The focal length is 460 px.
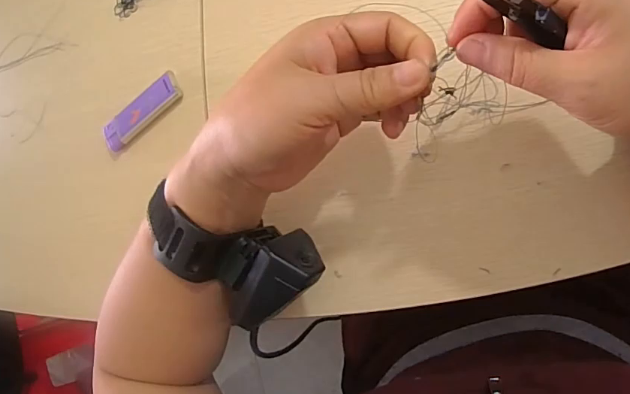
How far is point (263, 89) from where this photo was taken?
0.195m

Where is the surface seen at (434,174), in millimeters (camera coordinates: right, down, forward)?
(75, -14, 284)

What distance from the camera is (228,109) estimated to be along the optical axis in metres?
0.203

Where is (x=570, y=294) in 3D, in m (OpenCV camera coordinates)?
(0.230, 0.099, 0.375)

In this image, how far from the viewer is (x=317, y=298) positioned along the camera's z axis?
0.304 m

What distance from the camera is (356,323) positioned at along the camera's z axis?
518 millimetres

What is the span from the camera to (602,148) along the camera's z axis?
0.835 ft

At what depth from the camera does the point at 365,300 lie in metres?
0.297

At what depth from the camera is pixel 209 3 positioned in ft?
1.060

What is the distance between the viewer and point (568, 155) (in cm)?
26.0

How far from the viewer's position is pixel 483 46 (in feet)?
0.567
